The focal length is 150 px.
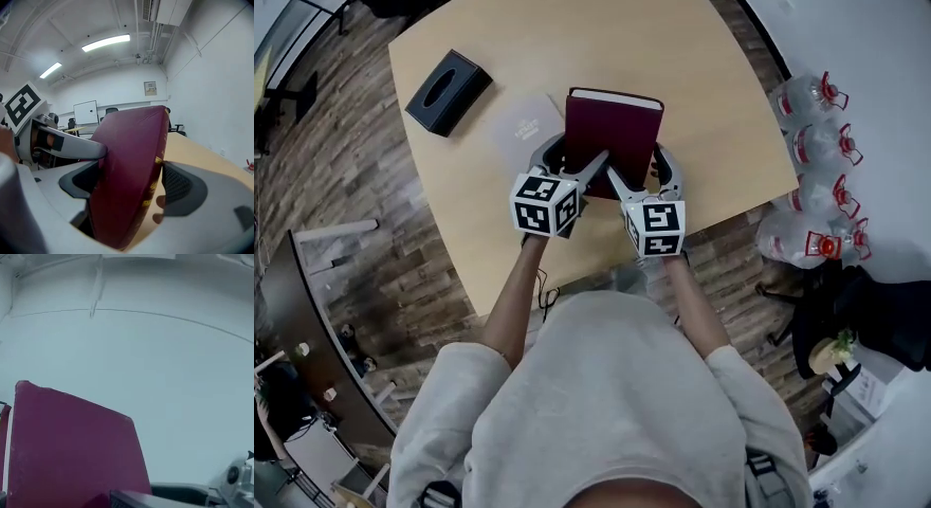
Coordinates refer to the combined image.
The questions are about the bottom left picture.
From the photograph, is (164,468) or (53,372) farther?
(53,372)

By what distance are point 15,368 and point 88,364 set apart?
1.166 m

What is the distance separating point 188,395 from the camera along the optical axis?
1.395m

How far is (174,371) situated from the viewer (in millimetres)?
1470

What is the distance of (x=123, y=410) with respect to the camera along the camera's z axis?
1.422 meters

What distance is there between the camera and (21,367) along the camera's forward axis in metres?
1.732

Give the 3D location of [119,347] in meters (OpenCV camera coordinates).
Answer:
(-0.070, -0.340, 1.604)

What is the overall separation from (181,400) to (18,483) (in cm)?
144.9

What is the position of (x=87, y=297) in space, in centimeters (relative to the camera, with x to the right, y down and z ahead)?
(-41.0, -108.9, 185.6)

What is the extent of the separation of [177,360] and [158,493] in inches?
56.24

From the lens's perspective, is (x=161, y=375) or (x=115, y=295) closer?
(x=161, y=375)

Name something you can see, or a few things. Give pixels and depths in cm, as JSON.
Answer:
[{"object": "cover", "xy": [66, 492], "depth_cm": 6.3}]

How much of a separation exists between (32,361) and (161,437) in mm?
1760

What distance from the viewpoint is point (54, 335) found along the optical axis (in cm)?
178.2

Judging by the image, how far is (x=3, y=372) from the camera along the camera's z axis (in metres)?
1.764

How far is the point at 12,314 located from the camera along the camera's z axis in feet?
6.770

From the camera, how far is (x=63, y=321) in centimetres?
181.6

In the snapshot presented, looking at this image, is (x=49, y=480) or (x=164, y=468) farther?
(x=164, y=468)
